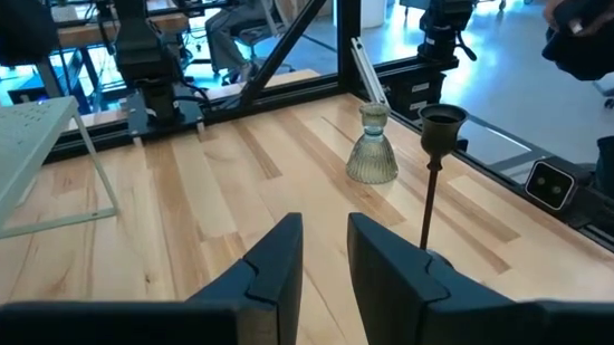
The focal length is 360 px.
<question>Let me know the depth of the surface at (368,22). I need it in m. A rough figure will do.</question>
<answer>Its depth is about 3.91m.</answer>
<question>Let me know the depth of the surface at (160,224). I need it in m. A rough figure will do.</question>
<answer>Its depth is about 0.43m.</answer>
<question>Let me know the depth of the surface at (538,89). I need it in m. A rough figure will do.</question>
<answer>Its depth is about 2.63m.</answer>
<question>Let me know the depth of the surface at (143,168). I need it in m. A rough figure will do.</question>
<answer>Its depth is about 0.54m.</answer>
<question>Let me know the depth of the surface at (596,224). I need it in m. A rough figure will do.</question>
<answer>Its depth is about 0.38m.</answer>
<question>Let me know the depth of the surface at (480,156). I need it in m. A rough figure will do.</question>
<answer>Its depth is about 1.93m.</answer>
